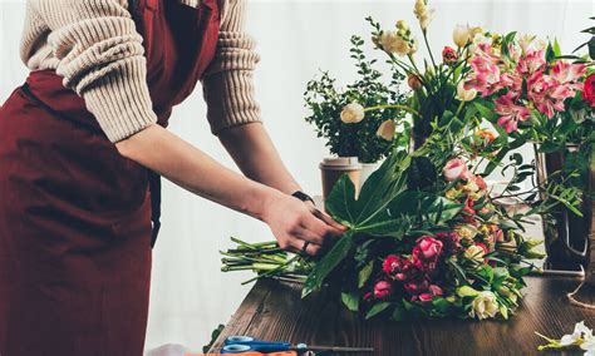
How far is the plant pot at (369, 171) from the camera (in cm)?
181.9
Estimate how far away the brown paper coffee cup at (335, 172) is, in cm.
176.9
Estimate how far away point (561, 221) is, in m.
1.463
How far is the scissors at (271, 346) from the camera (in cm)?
105.6
